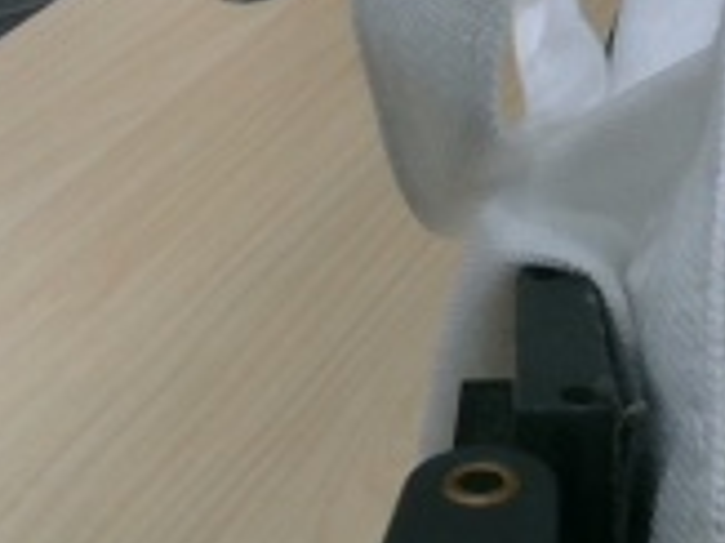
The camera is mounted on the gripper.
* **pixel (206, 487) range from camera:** 37.7 cm
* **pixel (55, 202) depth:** 48.5 cm
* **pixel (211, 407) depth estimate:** 39.9 cm
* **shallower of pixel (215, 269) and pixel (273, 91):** pixel (215, 269)
